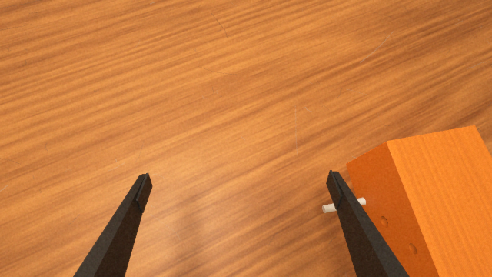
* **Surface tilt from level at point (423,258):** 90 deg
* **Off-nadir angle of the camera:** 20 deg
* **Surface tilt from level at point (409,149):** 0 deg
